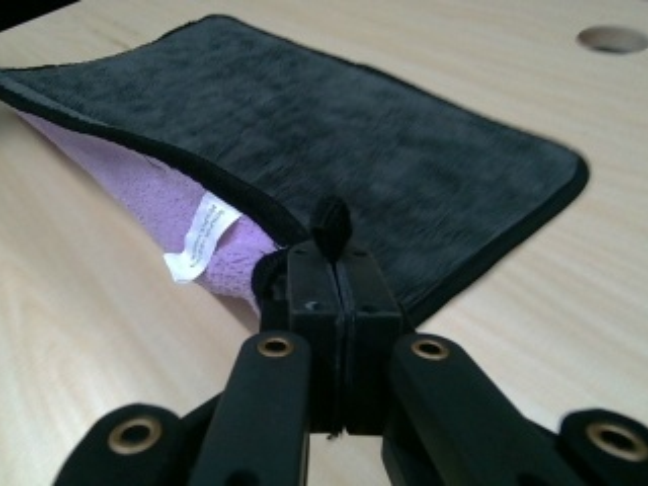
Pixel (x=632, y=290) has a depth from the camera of 8.5 in.
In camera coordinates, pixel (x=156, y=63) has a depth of 15.9 in.
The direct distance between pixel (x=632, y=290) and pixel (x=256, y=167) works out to 8.3 in.
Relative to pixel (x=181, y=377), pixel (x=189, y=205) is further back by 1.9 in.
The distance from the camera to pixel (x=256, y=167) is 11.2 in.
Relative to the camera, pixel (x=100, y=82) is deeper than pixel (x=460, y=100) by 2.3 in.
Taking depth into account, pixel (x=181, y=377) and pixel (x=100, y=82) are 12.5 in apart.
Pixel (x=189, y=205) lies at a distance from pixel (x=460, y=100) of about 8.3 in.
